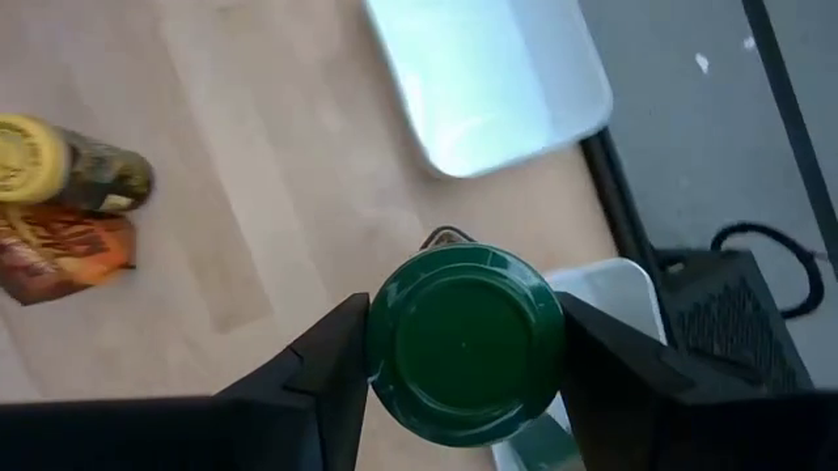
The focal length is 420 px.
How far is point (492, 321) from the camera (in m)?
0.087
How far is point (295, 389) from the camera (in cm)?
6.1
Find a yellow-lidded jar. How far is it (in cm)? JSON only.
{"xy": [62, 169], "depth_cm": 23.9}
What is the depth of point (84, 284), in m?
0.266
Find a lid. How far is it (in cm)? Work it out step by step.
Position in the image: (464, 321)
Opposite edges: (464, 244), (464, 445)
Span in pixels = 445 − 244 = 201 px
True span ≈ 4.3 cm
Depth = focal length × true span / span in pixels = 420 × 4.3 / 201 = 9.0 cm
